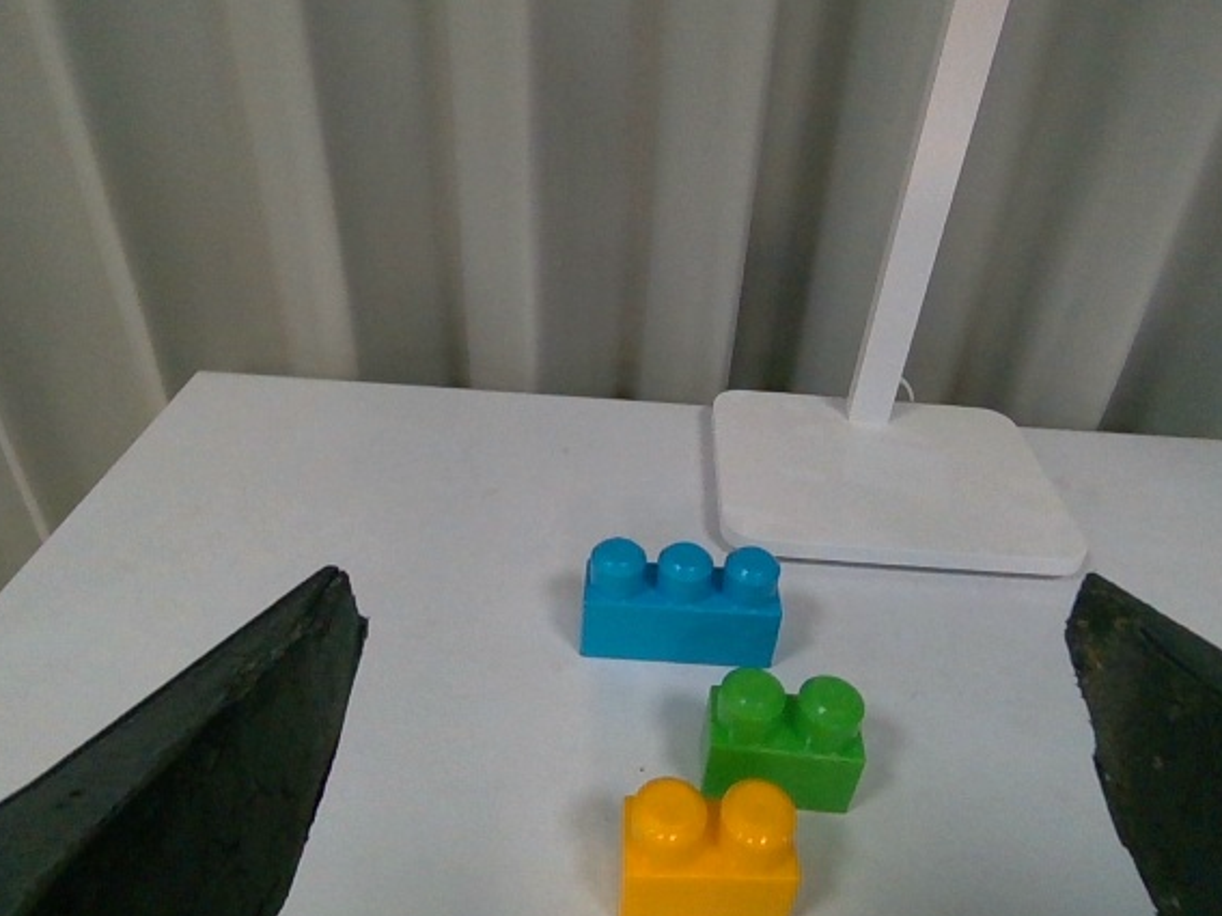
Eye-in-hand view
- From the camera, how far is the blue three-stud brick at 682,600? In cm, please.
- 40.6cm
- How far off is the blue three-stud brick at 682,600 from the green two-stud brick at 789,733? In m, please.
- 0.083m
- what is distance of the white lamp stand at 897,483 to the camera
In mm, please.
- 557mm
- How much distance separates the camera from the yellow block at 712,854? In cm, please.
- 30.1cm
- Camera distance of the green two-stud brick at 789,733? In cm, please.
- 34.8cm
